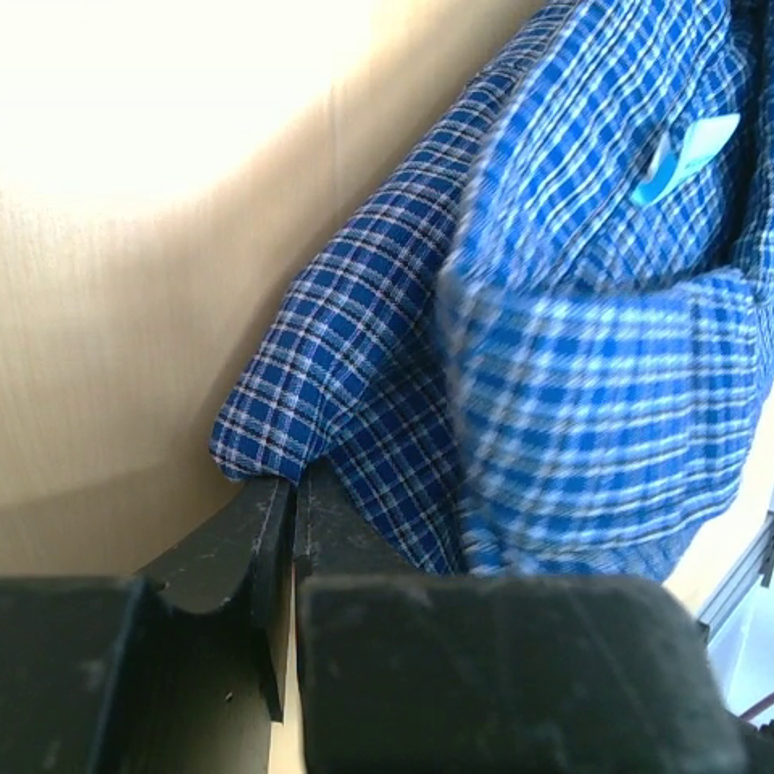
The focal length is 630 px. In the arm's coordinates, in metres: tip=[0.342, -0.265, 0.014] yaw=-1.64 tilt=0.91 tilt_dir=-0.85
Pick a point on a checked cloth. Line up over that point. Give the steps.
Checked cloth: pixel (560, 323)
Where the gripper would land: (297, 464)
Gap right in the picture ≈ 0.019 m
Gap up in the picture ≈ 0.038 m
Picture right, in the arm's axes = (cos(yaw), sin(yaw)) = (cos(-1.64), sin(-1.64)) = (-0.069, -0.998)
Picture up, in the arm's axes = (-sin(yaw), cos(yaw)) = (0.998, -0.069)
Move = gap right × picture right + gap up × picture up = 0.019 × (-0.069, -0.998) + 0.038 × (0.998, -0.069) = (0.037, -0.022) m
Goal = tip + move = (0.342, -0.265) + (0.037, -0.022) = (0.379, -0.287) m
Distance to move = √(0.037² + (-0.022)²) = 0.043 m
Lined up already (within 0.02 m)? 0.043 ≥ 0.02, so no
